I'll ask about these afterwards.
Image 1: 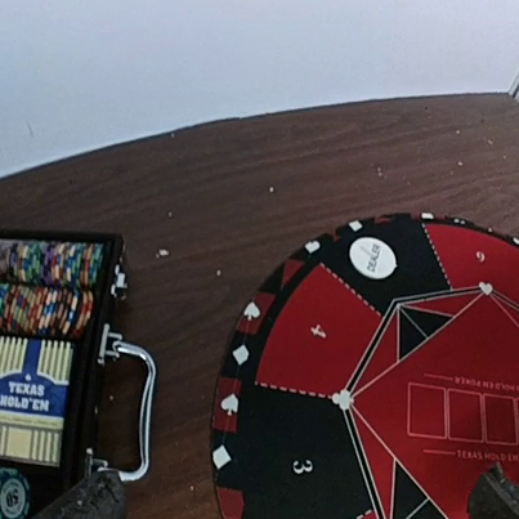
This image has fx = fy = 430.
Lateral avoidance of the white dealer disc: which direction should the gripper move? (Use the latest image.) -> Left.
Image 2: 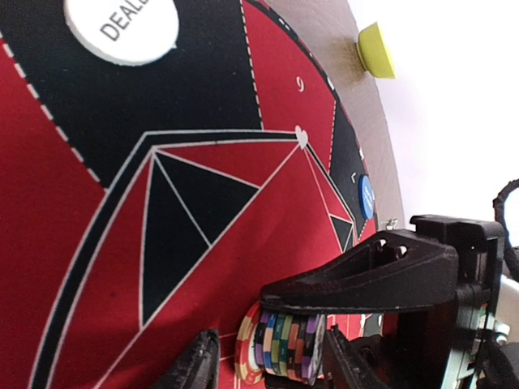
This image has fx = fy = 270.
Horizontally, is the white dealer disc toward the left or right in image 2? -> Left.
